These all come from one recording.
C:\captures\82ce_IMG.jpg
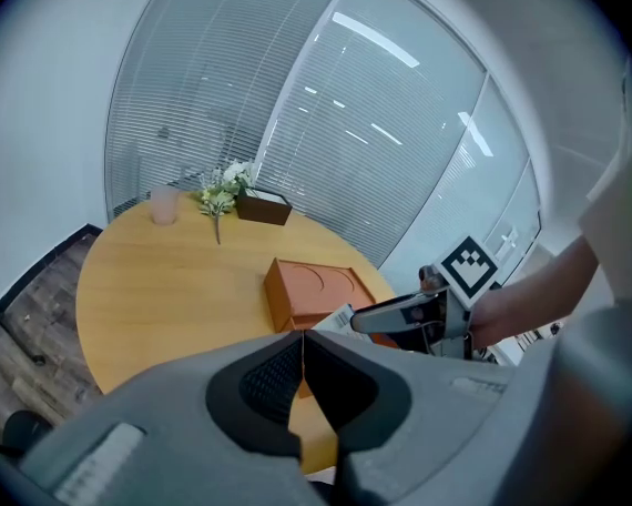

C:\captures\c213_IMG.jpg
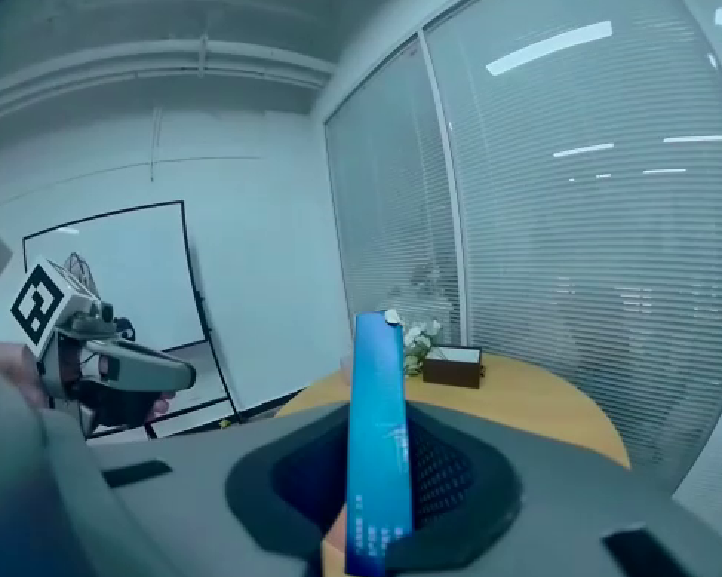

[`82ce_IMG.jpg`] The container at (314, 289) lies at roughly 365 mm from the camera.
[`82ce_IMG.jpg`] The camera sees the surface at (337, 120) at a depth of 762 mm.
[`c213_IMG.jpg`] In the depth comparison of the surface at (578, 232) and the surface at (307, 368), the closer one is the surface at (578, 232).
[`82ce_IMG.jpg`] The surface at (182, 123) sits 619 mm from the camera.
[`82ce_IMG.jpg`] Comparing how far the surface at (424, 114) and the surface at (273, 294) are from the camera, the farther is the surface at (424, 114).
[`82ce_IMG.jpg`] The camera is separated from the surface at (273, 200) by 680 mm.
